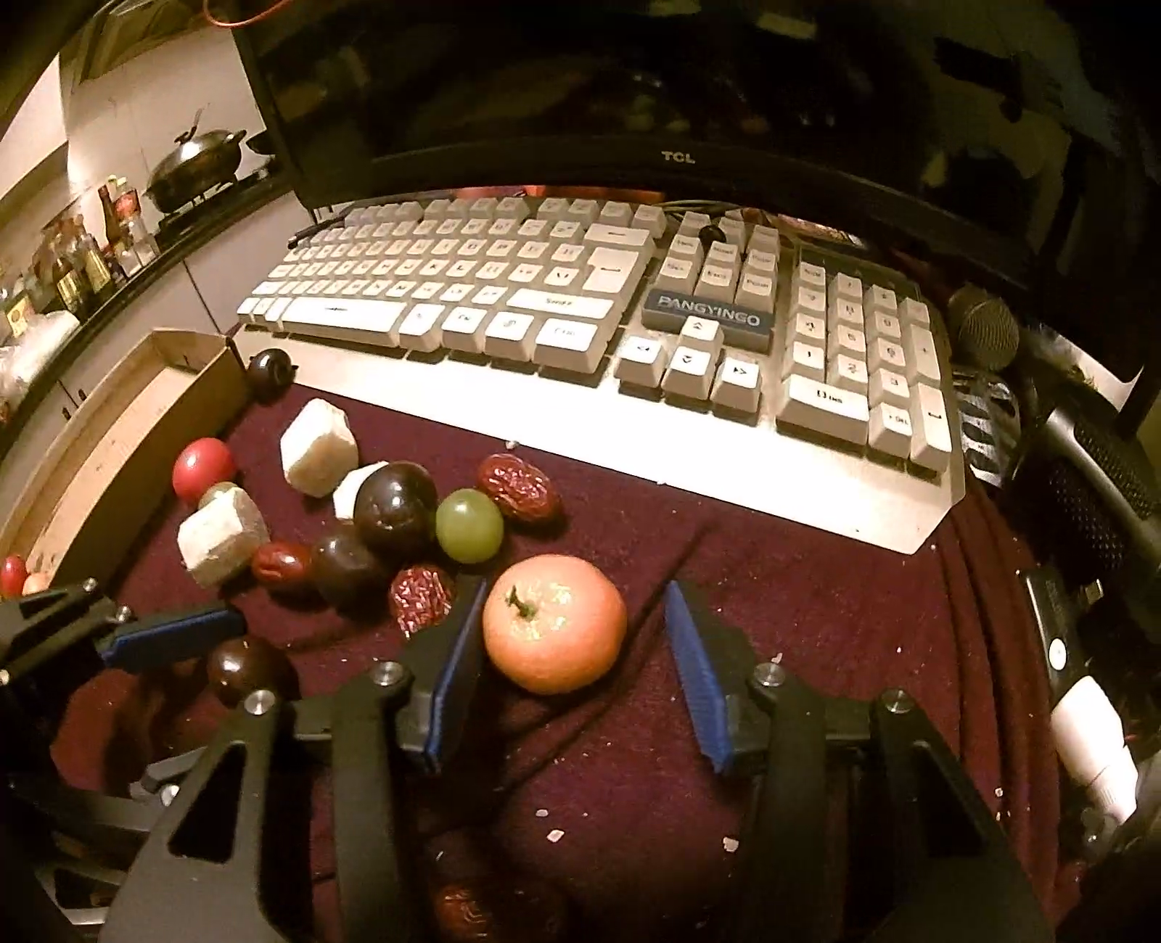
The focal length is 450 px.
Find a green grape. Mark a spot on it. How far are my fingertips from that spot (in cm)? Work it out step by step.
Where the fingertips would meet: at (579, 601), depth: about 12.9 cm
Green grape: at (469, 525), depth: about 12.3 cm
Ahead = object depth - fingertip depth = 12.3 - 12.9 = -0.6 cm
Right of the fingertips: about -3.1 cm
Down from the fingertips: about -2.3 cm
Distance = sqrt(ahead^2 + right^2 + down^2) = sqrt((-0.6)^2 + (-3.1)^2 + (-2.3)^2) = 3.9 cm
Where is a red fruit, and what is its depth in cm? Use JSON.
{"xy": [203, 463], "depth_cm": 14.1}
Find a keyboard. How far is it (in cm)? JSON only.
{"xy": [727, 358], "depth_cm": 15.2}
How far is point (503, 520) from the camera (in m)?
0.14
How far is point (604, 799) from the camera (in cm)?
8.9
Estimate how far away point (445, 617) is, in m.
0.09
